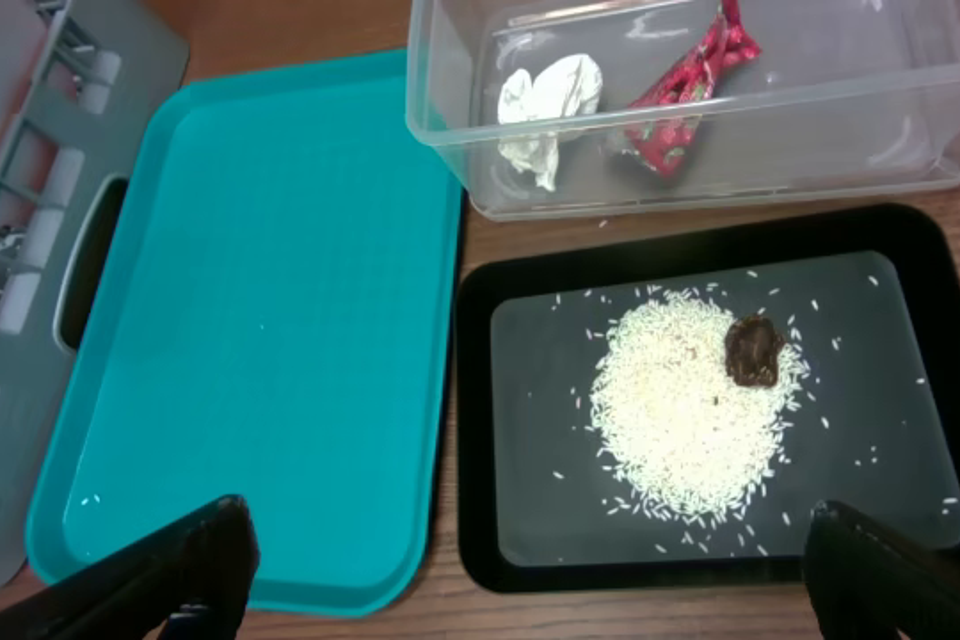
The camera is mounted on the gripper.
Distance from the fingertips to the black tray at 905,390: 0.30 m.
